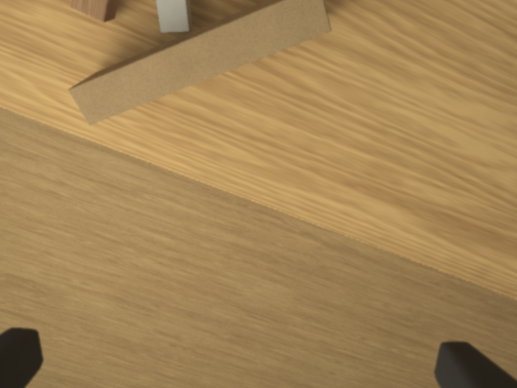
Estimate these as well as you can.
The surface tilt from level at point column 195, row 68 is 0 deg.
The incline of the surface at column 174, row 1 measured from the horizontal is 0 deg.
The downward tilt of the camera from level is 62 deg.
